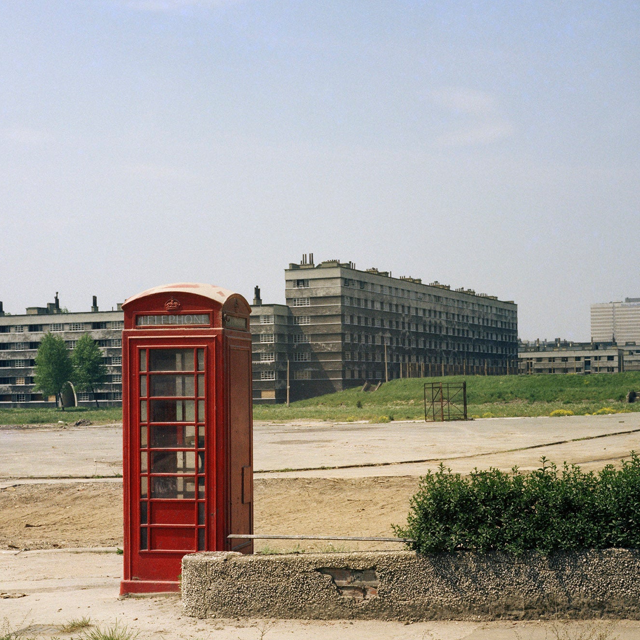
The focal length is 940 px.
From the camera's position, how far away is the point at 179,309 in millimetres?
10473

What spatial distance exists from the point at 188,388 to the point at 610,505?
4.63 meters

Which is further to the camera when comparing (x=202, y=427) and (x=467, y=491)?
(x=202, y=427)

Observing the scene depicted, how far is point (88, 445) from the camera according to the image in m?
38.3

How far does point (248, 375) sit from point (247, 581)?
2809mm

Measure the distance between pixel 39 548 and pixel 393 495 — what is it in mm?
6931

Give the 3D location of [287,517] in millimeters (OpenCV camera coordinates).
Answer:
(-600, 3670, 17224)

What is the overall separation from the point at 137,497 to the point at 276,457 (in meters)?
19.2

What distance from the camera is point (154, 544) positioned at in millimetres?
10435

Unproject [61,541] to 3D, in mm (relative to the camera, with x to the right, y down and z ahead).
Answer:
(-4467, 3830, 16025)

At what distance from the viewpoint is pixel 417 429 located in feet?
142

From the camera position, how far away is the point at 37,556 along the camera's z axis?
14.0 m

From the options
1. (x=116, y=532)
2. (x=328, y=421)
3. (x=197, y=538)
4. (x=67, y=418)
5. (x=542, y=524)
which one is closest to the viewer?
(x=542, y=524)

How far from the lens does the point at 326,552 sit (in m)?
9.11

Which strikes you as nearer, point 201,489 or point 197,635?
point 197,635

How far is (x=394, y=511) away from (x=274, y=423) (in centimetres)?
4057

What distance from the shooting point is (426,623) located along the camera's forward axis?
340 inches

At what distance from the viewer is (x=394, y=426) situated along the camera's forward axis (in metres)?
45.8

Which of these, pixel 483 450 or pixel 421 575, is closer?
pixel 421 575

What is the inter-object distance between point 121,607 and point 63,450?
2745 cm

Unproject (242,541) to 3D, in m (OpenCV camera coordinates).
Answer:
(-0.87, 2.50, 10.48)

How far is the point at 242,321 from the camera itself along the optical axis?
11171 millimetres

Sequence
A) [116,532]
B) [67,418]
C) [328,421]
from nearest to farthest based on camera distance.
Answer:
[116,532] < [328,421] < [67,418]
